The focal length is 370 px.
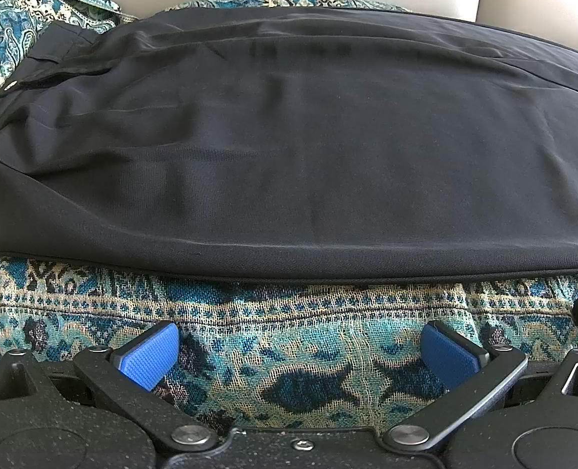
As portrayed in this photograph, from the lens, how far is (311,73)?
0.756ft

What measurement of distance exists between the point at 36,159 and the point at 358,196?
202 mm

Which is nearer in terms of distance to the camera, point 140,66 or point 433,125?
point 433,125

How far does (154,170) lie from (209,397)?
0.387ft

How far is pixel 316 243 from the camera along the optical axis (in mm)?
163

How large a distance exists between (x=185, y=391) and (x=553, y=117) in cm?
30.1

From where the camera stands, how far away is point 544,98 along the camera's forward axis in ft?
0.761

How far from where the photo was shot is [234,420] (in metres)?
0.137

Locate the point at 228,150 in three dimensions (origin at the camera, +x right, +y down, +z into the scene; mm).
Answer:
(-33, -45, 195)

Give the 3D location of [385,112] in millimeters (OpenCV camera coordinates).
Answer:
(58, -74, 211)

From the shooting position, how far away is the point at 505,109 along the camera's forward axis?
0.219m

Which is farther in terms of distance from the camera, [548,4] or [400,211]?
[548,4]

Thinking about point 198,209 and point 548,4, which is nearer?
point 198,209

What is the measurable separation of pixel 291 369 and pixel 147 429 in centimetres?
8.9

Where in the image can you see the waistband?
(12, 85)

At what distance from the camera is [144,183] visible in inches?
7.22

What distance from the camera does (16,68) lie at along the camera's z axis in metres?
0.319

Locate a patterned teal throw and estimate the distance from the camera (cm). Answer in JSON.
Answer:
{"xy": [284, 347], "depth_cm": 14.8}

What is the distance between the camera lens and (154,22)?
0.335 m
